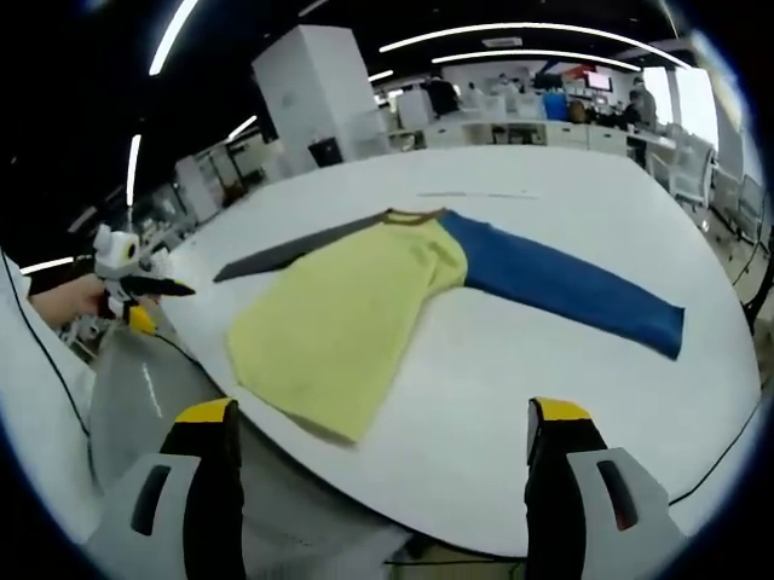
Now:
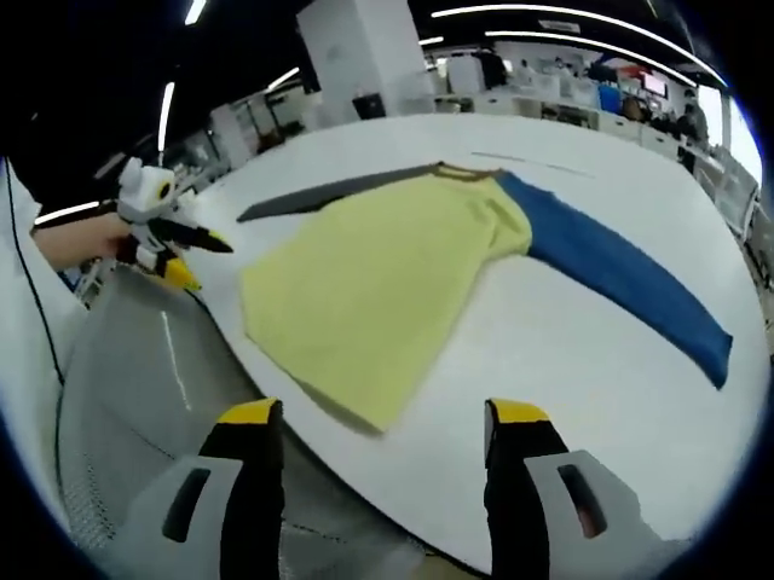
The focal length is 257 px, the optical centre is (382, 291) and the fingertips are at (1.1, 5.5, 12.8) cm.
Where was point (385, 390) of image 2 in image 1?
[354, 410]
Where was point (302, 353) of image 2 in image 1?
[286, 391]
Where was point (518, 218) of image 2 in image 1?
[455, 254]
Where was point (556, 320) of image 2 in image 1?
[492, 337]
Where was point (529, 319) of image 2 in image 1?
[467, 340]
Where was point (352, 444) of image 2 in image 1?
[334, 455]
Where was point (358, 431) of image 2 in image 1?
[335, 444]
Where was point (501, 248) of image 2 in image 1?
[439, 284]
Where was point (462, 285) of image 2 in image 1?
[407, 322]
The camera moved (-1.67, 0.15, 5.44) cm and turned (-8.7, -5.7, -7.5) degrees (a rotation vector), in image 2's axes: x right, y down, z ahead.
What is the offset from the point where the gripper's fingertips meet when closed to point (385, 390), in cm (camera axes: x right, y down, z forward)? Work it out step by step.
Same point in image 1: (354, 410)
Lens distortion: too large to triangulate
Depth ≈ 17.2 cm
Right of the camera ≈ 0.2 cm
Down from the camera ≈ 7.0 cm
Offset = (right, down, depth) - fingertips = (0.2, 7.0, 17.2) - (1.1, 5.5, 12.8) = (-0.9, 1.5, 4.4) cm
Between the fingers? no
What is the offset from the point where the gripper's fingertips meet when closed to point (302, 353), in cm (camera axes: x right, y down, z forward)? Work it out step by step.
Same point in image 1: (286, 391)
Lens distortion: too large to triangulate
Depth ≈ 21.4 cm
Right of the camera ≈ -7.0 cm
Down from the camera ≈ 5.5 cm
Offset = (right, down, depth) - fingertips = (-7.0, 5.5, 21.4) - (1.1, 5.5, 12.8) = (-8.1, 0.0, 8.6) cm
Between the fingers? no
